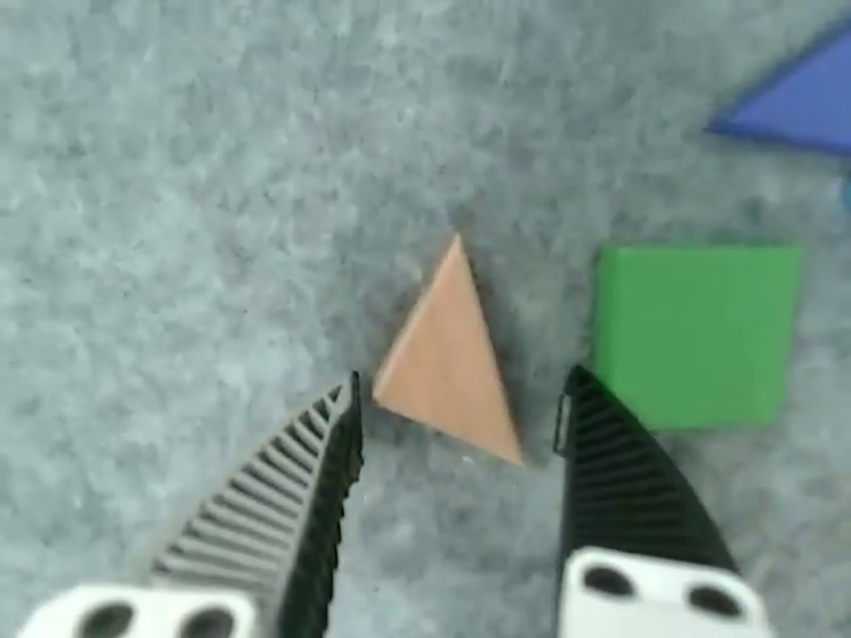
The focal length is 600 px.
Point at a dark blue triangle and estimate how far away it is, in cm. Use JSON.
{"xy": [798, 100], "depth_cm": 10.3}
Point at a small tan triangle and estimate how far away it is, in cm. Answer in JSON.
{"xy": [446, 360], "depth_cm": 11.0}
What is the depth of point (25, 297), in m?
0.111
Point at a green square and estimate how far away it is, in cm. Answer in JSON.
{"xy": [694, 334], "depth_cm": 11.2}
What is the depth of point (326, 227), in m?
0.112
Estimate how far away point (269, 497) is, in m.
0.091
